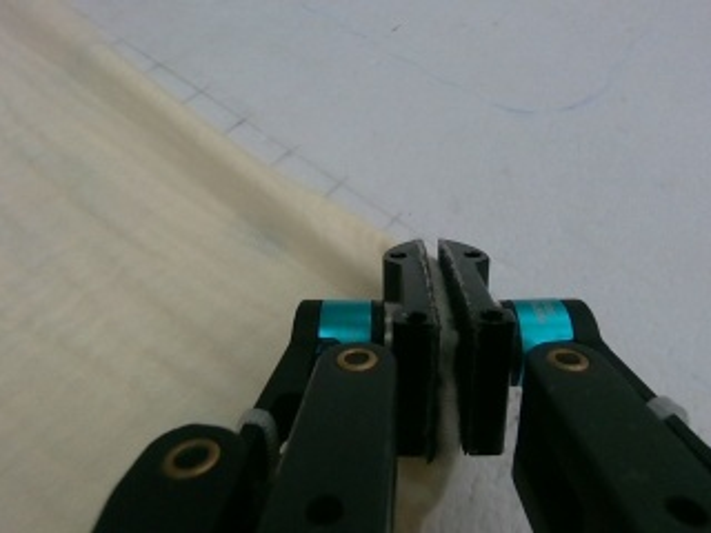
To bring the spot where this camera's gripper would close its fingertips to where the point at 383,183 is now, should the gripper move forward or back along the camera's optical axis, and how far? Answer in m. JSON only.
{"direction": "forward", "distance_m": 0.027}

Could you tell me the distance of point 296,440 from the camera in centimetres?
5.6

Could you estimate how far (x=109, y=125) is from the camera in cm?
14.5

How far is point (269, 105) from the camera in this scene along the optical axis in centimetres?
15.3

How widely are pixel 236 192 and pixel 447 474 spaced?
89 millimetres

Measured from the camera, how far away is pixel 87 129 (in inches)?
5.64

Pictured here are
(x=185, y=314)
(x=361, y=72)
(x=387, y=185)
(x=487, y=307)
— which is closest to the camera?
(x=487, y=307)

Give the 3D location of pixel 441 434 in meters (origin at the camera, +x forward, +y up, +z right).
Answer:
(0.088, -0.031, 0.016)

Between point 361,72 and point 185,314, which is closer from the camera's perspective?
point 185,314

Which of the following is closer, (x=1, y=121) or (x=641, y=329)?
(x=641, y=329)

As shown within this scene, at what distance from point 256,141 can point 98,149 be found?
0.143ft

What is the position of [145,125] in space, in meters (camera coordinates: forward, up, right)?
(0.146, 0.042, -0.062)

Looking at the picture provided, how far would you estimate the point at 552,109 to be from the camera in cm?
16.0

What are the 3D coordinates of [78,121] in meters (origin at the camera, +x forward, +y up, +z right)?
(0.145, 0.043, -0.081)

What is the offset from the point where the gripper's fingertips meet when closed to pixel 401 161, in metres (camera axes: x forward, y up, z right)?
(0.032, 0.040, -0.001)

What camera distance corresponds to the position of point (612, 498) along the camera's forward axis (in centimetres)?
4.7

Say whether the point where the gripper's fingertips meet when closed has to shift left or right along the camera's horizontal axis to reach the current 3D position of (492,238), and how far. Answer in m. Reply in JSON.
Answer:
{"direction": "right", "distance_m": 0.023}

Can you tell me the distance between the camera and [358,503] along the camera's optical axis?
0.155 feet

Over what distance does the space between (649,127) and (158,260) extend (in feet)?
0.526

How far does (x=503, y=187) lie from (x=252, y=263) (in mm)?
75

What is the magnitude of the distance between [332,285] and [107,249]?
0.195 ft

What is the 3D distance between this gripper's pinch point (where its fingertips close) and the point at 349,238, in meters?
0.023

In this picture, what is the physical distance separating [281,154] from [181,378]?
6.9 centimetres

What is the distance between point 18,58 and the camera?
0.158m

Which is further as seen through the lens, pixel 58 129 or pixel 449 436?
pixel 58 129

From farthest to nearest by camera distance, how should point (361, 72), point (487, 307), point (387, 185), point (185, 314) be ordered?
1. point (361, 72)
2. point (387, 185)
3. point (185, 314)
4. point (487, 307)

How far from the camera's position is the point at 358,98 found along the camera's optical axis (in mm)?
157
